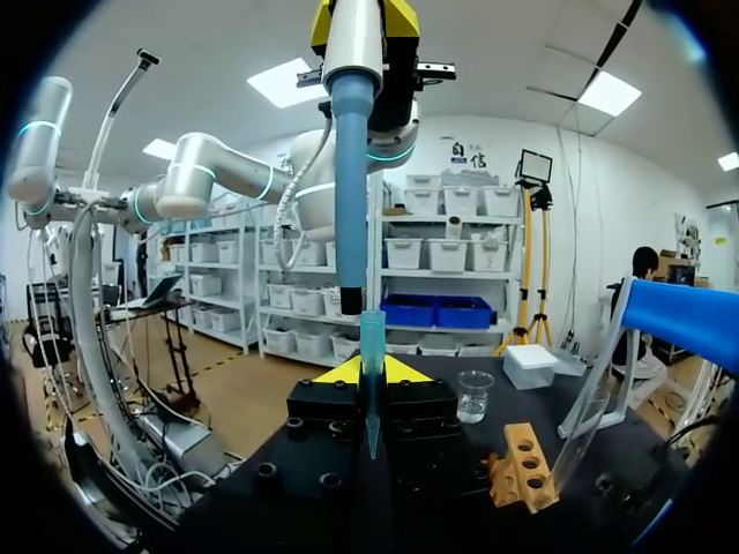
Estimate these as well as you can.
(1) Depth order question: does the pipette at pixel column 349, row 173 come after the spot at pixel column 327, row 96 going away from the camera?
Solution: No
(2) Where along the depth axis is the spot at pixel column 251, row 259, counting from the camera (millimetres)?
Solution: 2494 millimetres
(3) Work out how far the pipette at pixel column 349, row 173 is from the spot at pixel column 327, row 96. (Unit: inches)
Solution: 101.2 inches
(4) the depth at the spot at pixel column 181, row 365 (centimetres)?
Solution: 167.2 centimetres
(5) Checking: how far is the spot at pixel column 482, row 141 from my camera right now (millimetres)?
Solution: 2111 millimetres
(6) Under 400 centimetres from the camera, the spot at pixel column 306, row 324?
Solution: Yes
